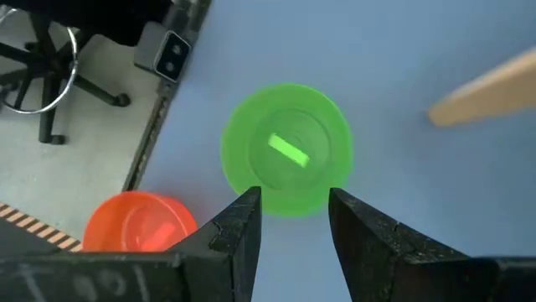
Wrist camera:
Query: Confirm or deny: the green bowl @ x=287, y=190 is wider than 3 inches.
Result: yep
Query: Guess how far the office chair @ x=50, y=75 is from the lens.
Result: 44.8 inches
